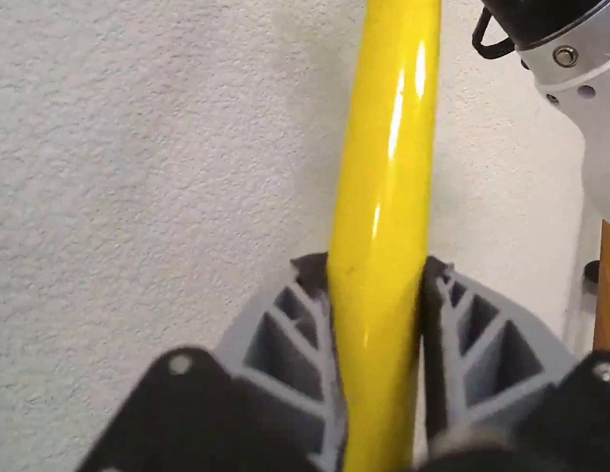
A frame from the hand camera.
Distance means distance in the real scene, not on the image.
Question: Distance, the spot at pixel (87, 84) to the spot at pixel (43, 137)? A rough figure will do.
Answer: Around 3 centimeters.

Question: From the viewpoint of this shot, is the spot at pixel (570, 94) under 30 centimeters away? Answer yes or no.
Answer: yes

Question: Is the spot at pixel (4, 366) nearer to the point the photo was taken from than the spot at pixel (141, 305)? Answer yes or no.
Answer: yes

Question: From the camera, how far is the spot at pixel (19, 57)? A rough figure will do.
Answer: Looks like 20 centimeters.

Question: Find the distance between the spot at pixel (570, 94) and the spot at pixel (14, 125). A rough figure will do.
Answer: They're about 25 centimeters apart.

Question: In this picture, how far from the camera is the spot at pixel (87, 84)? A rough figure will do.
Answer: Estimated at 22 centimeters.

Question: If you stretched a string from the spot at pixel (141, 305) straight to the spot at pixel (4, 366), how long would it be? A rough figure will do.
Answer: Just about 7 centimeters.

